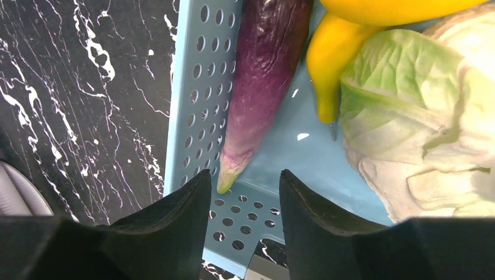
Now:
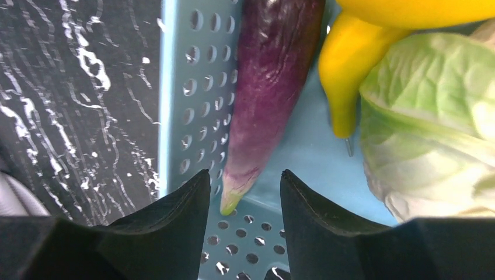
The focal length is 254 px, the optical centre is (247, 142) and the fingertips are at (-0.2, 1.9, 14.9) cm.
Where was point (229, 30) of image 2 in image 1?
[231, 25]
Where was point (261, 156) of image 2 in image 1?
[256, 137]
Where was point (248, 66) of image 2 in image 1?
[247, 57]
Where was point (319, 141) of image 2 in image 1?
[306, 126]
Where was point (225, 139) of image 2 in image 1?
[223, 123]
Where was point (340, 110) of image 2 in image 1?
[324, 97]
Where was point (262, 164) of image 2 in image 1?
[257, 145]
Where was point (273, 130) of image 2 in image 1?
[266, 113]
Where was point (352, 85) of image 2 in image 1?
[334, 76]
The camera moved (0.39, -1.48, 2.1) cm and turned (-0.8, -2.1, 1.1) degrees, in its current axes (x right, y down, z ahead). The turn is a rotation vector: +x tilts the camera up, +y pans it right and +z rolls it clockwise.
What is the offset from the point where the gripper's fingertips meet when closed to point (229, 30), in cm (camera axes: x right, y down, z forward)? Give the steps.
In image 1: (231, 25)
Lens distortion: small
Without the rotation = (231, 25) rotated by (0.8, 2.1, -1.1) degrees = (238, 21)
Parallax in x = 238 − 229 = 9 px, too small to triangulate
Estimated depth ≈ 13.3 cm
Right of the camera = (x − centre x) × depth / focal length = (229 − 247) × 13.3 / 254 = -0.9 cm
Down from the camera = (y − centre y) × depth / focal length = (30 − 142) × 13.3 / 254 = -5.9 cm
From the fingertips = (right, down, depth) − fingertips = (-0.9, -5.9, 13.3) − (-0.2, 1.9, 14.9) = (-0.7, -7.8, -1.6) cm
Between the fingers? no
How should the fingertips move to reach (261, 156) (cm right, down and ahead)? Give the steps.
In image 1: (256, 137)
Lens distortion: small
Without the rotation = (256, 137) rotated by (0.8, 2.1, -1.1) degrees = (265, 133)
Parallax in y = 133 − 156 = -23 px
Pixels from centre = 133 − 142 = -9 px
Depth = (focal length × move down − pixels from centre × move ahead) / parallax = (254 × (-1.48) − (-9) × 2.1) / (-23) = (-375.92 − (-18.9)) / (-23) = -357.02 / (-23) = 15.5 cm
Right of the camera = (x − centre x) × depth / focal length = (261 − 247) × 15.5 / 254 = 0.9 cm
Down from the camera = (y − centre y) × depth / focal length = (156 − 142) × 15.5 / 254 = 0.9 cm
From the fingertips = (right, down, depth) − fingertips = (0.9, 0.9, 15.5) − (-0.2, 1.9, 14.9) = (1.1, -1.0, 0.6) cm
Between the fingers? maybe
